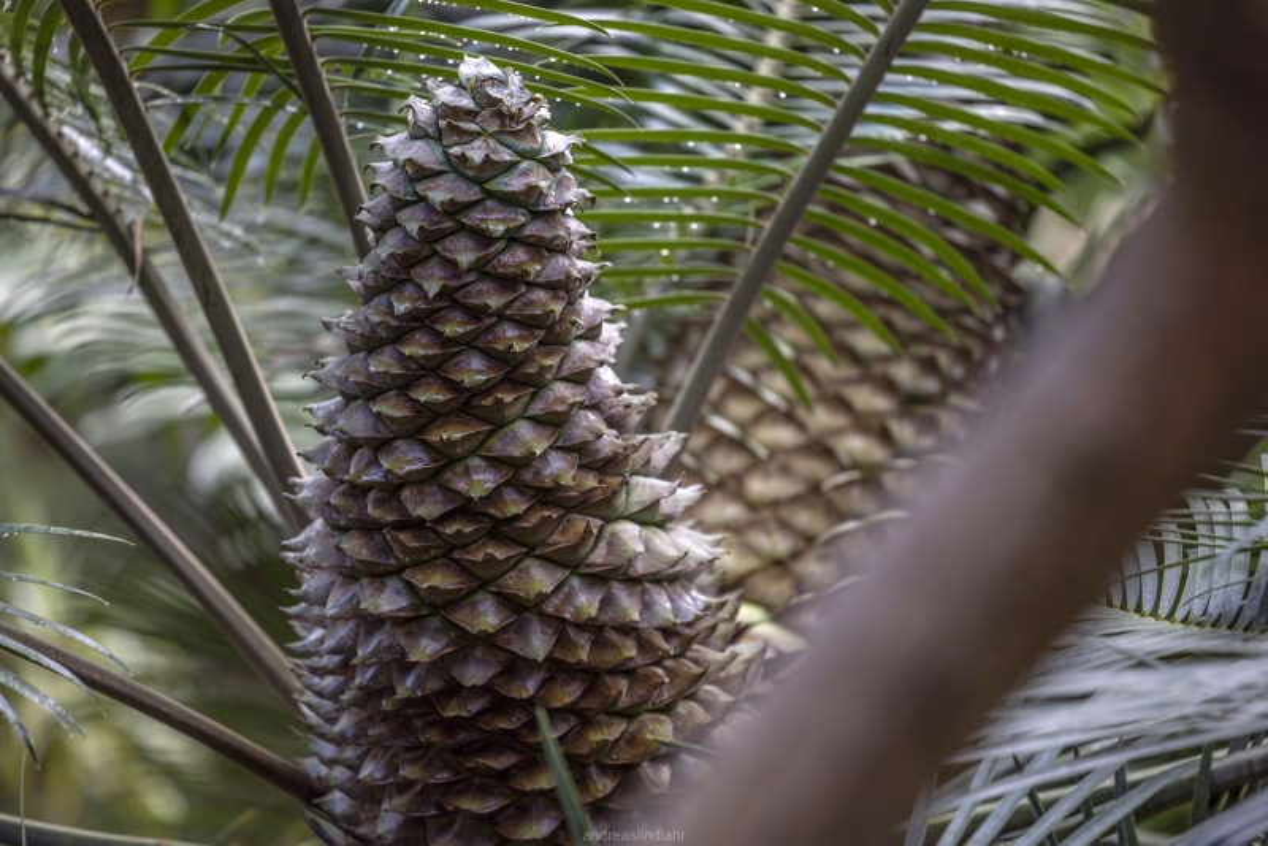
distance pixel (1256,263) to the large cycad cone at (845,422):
0.533 m
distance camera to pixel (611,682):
0.465 m
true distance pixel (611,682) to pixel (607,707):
0.009 m
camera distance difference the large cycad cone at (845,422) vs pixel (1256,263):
0.532 m
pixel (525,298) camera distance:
0.455 m
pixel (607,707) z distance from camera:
0.465 m
